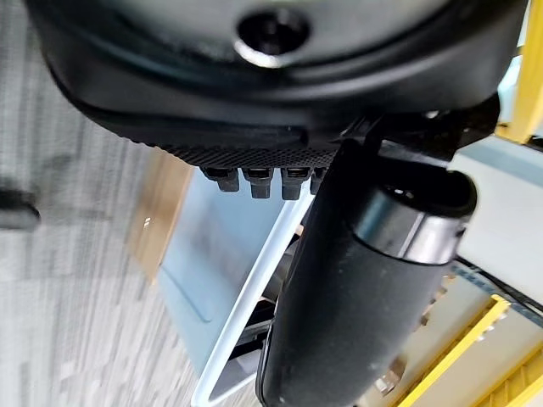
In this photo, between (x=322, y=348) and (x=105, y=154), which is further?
(x=105, y=154)

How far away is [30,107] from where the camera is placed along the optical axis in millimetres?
427

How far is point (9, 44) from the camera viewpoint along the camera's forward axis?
372mm

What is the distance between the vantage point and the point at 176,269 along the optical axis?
533 mm

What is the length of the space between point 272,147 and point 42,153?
1.995 ft

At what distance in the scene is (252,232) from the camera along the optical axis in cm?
37.0

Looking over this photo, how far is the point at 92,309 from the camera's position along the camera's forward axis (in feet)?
2.38

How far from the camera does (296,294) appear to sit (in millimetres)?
61

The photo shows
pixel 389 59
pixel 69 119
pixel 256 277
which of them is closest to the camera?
pixel 389 59

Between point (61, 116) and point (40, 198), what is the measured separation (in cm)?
17.2

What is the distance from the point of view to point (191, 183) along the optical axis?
1.691 ft

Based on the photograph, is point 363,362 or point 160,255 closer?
point 363,362

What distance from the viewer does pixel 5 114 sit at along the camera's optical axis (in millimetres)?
410

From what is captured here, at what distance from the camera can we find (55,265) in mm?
594

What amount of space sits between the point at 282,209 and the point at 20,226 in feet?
1.80

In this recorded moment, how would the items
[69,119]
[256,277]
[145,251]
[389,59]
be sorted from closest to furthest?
[389,59]
[256,277]
[69,119]
[145,251]

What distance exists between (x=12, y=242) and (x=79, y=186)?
0.544ft

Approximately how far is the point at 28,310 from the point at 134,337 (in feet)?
1.17

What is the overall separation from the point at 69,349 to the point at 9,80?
0.72 meters

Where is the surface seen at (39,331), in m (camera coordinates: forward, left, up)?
(0.655, 0.631, -0.300)

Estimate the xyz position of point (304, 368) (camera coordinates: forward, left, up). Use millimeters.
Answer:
(64, -5, -38)

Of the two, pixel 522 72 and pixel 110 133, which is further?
pixel 110 133

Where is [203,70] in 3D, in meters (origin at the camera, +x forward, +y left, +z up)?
(0.048, 0.015, 0.027)
